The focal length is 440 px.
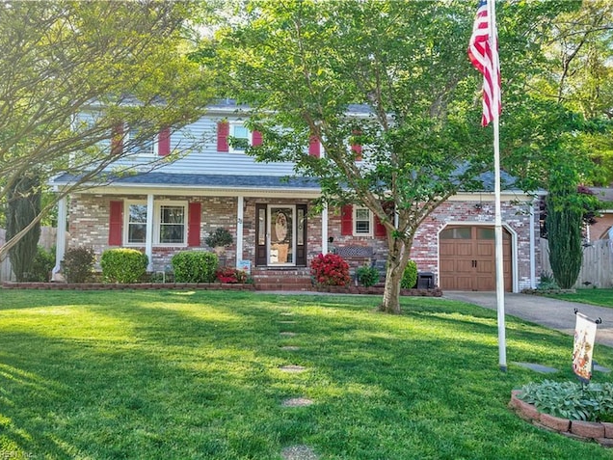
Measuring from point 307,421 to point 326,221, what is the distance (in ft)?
34.3

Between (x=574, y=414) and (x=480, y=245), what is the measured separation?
11299mm

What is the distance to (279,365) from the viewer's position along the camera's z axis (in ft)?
14.7

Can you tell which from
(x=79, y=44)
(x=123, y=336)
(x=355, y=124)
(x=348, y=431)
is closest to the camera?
(x=348, y=431)

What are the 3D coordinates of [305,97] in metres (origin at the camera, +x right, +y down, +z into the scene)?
(-0.02, -2.11, 6.96)

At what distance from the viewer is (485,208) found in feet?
45.4

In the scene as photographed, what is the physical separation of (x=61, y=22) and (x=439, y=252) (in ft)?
39.3

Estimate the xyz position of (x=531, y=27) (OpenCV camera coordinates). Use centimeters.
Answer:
(351, -316, 679)

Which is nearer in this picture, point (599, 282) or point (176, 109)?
point (176, 109)

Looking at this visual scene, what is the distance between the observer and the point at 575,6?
22.9ft

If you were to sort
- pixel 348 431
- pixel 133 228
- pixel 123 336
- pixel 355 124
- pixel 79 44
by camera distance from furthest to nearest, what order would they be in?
pixel 133 228
pixel 355 124
pixel 123 336
pixel 79 44
pixel 348 431

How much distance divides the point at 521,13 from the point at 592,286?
1230 cm

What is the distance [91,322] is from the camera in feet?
21.2

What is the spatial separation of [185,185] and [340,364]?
957 cm

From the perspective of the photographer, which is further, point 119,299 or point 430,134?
point 119,299

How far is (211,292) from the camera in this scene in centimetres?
1070

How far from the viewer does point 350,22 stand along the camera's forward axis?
662 cm

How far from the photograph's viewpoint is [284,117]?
737 cm

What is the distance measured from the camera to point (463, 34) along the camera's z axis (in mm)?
6805

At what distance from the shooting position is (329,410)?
3.30m

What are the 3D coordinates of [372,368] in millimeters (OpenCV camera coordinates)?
(670, 1408, 4414)

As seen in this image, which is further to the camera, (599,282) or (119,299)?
(599,282)

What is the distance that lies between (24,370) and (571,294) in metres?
13.6
